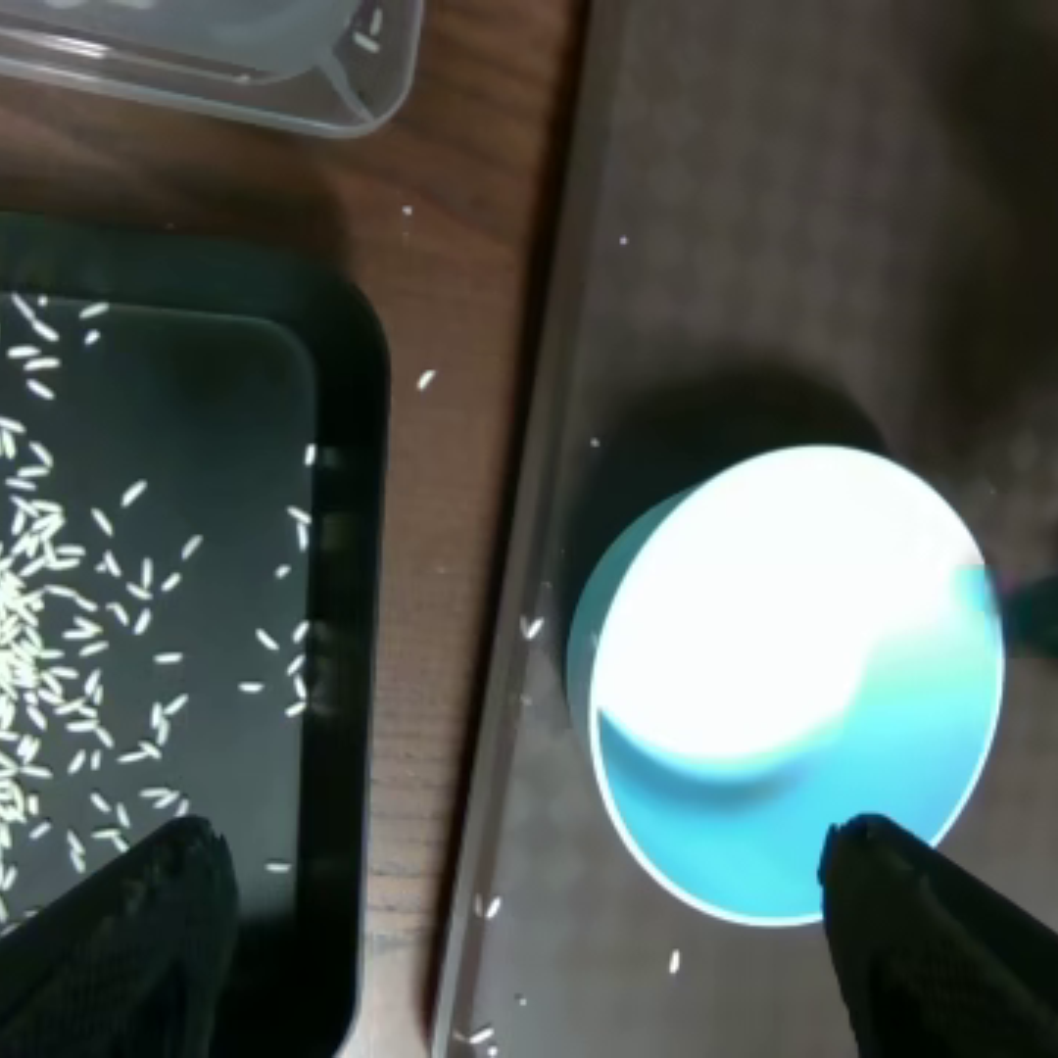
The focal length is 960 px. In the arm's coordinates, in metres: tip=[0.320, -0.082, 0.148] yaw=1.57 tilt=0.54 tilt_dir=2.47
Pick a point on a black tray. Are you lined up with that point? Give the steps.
Black tray: at (333, 589)
Spot straight below the gripper: (303, 636)
Offset right in the image ≈ 0.006 m
Offset up in the image ≈ 0.012 m
Image right, in the arm's axes = (cos(yaw), sin(yaw)) = (cos(1.57), sin(1.57)) = (0.001, 1.000)
Image up, in the arm's axes = (-sin(yaw), cos(yaw)) = (-1.000, 0.001)
Move = offset right × image right + offset up × image up = 0.006 × (0.001, 1.000) + 0.012 × (-1.000, 0.001) = (-0.012, 0.006) m
Target = tip + move = (0.320, -0.082) + (-0.012, 0.006) = (0.308, -0.076) m
Distance to move = √((-0.012)² + 0.006²) = 0.013 m
Lined up (within 0.02 m)? 0.013 < 0.02, so yes
